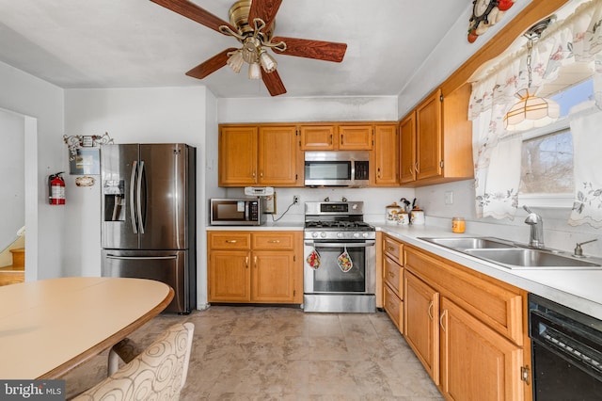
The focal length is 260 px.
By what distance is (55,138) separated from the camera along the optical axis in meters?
2.98

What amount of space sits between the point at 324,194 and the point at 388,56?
1682 mm

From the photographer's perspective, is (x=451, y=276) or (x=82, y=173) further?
(x=82, y=173)

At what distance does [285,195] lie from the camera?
11.3 ft

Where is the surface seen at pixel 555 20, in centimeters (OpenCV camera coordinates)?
(118, -84, 122)

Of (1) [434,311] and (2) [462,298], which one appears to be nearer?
(2) [462,298]

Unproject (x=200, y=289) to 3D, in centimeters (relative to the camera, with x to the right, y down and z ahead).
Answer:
(-111, 99, 292)

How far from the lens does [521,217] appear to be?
163 cm

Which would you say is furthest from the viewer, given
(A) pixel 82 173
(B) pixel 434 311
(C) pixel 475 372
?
(A) pixel 82 173

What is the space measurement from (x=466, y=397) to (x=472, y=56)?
1.97 meters

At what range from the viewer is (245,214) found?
2.96m

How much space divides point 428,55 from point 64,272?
4.43 m

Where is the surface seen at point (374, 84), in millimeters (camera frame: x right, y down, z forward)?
(821, -1292, 2930)

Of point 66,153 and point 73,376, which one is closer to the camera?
point 73,376

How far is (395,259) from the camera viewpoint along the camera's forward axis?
7.61 feet

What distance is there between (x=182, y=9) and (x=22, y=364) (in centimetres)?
157

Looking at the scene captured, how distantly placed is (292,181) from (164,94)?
176 centimetres

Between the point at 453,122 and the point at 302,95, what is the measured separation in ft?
5.97

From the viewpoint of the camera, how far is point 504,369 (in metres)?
1.01

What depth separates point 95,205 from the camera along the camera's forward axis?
303cm

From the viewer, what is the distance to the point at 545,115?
128cm

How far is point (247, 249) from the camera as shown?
113 inches

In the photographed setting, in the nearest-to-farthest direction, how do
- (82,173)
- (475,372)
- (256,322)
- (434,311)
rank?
1. (475,372)
2. (434,311)
3. (256,322)
4. (82,173)
